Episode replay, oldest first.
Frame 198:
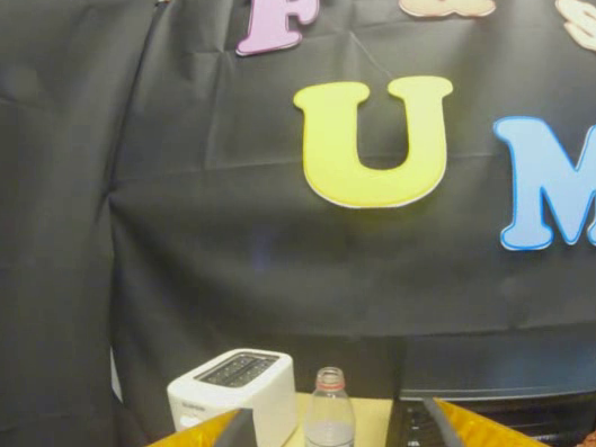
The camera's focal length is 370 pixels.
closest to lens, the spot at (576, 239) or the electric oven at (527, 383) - The electric oven at (527, 383).
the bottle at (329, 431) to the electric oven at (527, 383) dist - 0.249 metres.
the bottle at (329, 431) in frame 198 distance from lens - 0.358 metres.
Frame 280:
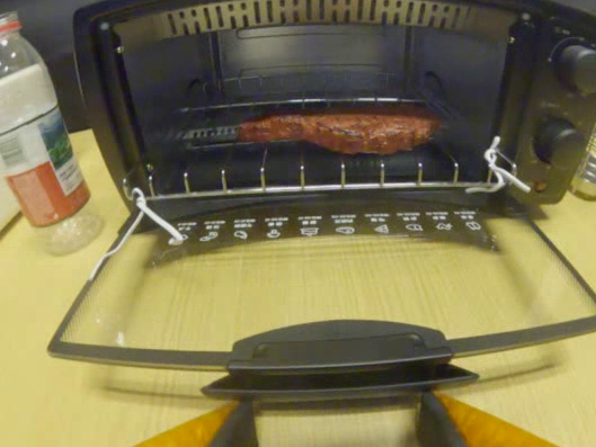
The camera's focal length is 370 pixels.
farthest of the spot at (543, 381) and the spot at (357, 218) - The spot at (357, 218).
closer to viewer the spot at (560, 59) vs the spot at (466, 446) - The spot at (466, 446).
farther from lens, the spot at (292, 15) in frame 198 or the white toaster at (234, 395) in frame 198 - The spot at (292, 15) in frame 198.
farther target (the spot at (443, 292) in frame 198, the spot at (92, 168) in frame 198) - The spot at (92, 168) in frame 198.
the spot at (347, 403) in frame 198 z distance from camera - 0.373 metres.
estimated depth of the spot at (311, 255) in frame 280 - 0.244 metres.
